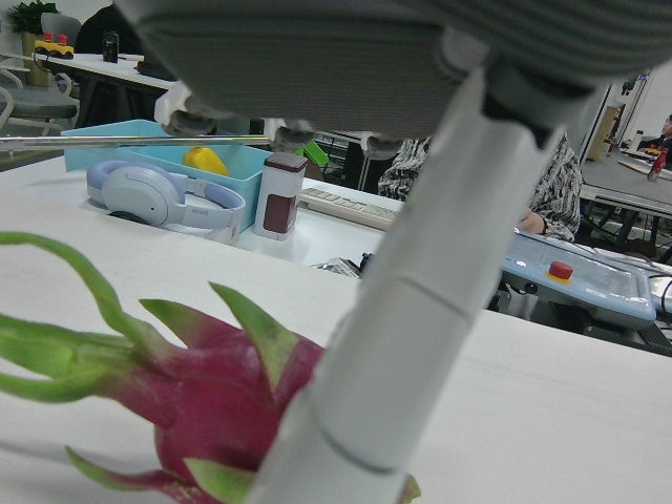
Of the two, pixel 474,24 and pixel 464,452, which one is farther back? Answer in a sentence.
Of the two, pixel 474,24 and pixel 464,452, the farther is pixel 464,452.
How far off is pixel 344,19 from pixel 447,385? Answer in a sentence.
As the crow flies, pixel 447,385 to pixel 344,19 is 34.8 cm.
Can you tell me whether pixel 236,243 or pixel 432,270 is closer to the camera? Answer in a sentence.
When pixel 236,243 and pixel 432,270 are compared by distance to the camera, the closer is pixel 432,270.
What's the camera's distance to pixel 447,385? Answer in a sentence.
From the lens, pixel 447,385 is about 38.1 cm away.
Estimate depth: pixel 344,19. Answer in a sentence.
The image puts pixel 344,19 at a depth of 7.4 cm.
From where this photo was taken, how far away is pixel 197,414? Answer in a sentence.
The distance between the lens and pixel 197,414 is 19.1 cm.
